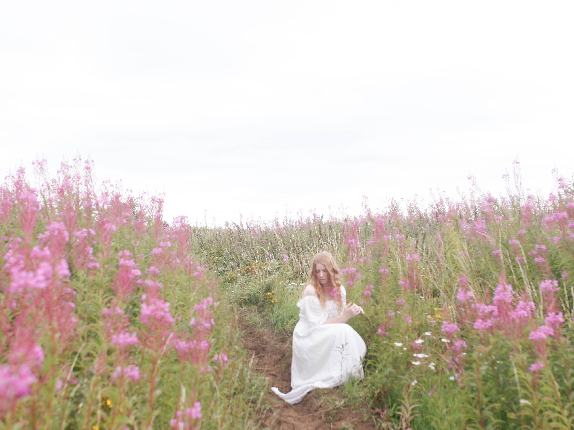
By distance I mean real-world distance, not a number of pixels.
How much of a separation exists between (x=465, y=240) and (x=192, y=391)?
25.0ft

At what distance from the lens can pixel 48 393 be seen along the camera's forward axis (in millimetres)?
2042

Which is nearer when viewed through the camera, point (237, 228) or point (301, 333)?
point (301, 333)

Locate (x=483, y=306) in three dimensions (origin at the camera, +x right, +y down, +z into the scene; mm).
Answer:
(1544, 737, 3828)

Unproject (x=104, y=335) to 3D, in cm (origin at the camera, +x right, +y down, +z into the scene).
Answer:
(-105, 70, 271)

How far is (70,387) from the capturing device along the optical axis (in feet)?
9.11

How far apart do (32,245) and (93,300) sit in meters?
0.71

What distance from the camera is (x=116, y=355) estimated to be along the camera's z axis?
2.53 meters

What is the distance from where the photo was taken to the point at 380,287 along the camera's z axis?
7126 millimetres

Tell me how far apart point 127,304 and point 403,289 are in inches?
166

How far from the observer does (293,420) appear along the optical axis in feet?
17.5

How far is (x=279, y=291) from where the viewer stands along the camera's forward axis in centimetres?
1059

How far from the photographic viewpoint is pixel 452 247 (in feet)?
31.1

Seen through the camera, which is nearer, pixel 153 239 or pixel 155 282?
pixel 155 282

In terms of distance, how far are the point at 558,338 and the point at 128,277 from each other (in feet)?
10.6

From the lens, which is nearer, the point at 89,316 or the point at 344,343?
the point at 89,316

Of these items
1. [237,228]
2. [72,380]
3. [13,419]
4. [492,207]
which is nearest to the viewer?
[13,419]

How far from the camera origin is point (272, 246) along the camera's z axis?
1532 cm

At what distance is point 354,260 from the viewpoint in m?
8.80

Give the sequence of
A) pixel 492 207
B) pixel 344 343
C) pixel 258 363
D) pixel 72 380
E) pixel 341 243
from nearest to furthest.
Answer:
pixel 72 380 < pixel 344 343 < pixel 258 363 < pixel 492 207 < pixel 341 243

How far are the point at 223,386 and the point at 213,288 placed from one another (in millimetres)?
2358

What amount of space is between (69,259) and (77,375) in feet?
6.24

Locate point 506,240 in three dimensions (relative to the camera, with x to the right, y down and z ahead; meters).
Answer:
(3.56, 0.45, 8.01)
